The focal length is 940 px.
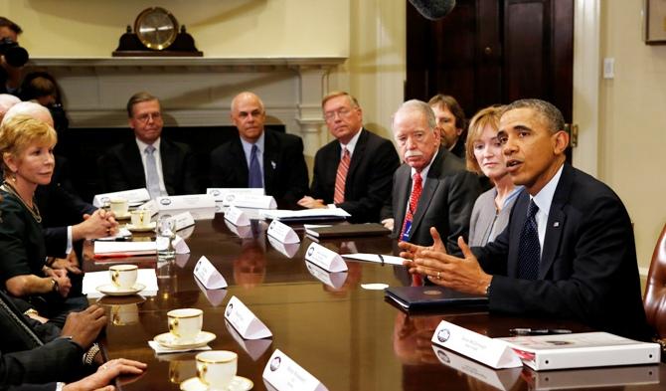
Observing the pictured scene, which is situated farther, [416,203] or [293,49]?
[293,49]

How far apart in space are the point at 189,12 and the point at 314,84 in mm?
1097

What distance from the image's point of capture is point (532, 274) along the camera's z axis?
2729 millimetres

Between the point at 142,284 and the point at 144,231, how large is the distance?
4.08 ft

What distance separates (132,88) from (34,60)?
2.44 feet

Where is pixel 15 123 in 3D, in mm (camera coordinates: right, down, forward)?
(-1199, -270, 3551)

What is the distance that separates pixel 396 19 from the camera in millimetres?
7078

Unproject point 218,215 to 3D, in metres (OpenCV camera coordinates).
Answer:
(-0.57, 0.10, 4.66)

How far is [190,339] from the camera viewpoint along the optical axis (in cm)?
208

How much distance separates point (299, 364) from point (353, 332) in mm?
298

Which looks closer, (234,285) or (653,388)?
(653,388)

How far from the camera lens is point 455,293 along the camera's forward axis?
2506mm

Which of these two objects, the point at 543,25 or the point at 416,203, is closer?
the point at 416,203

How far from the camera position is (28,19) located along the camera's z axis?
6969mm

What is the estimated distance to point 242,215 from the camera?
4227 mm

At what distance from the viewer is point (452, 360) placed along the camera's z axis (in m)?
1.97

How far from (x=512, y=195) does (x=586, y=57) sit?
3153 millimetres

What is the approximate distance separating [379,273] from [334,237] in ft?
2.58

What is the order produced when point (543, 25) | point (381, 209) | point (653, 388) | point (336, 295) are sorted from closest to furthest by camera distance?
1. point (653, 388)
2. point (336, 295)
3. point (381, 209)
4. point (543, 25)

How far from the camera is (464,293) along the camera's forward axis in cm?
250

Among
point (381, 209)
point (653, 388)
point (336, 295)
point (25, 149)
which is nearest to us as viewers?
point (653, 388)

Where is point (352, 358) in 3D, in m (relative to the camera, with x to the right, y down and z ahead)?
(0.04, 0.35, 2.00)

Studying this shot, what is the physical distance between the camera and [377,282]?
2867mm
